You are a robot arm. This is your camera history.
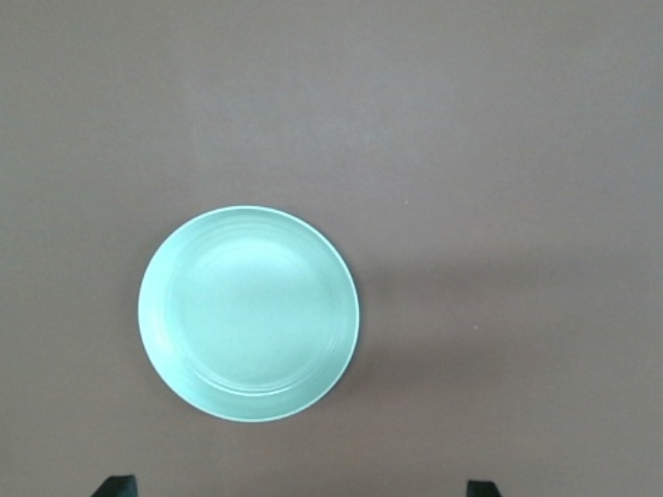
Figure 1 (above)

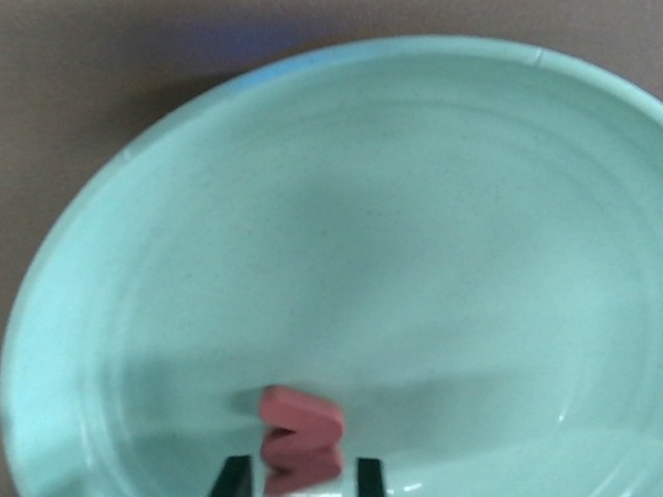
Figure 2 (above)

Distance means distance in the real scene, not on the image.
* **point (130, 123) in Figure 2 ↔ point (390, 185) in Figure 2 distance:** 6.4 cm
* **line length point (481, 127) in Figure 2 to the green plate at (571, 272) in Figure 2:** 5.0 cm
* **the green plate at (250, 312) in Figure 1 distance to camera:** 52.0 cm
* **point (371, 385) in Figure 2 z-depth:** 16.2 cm
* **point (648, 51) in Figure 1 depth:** 48.9 cm
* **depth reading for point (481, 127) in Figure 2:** 13.2 cm
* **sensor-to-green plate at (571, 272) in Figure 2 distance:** 15.1 cm
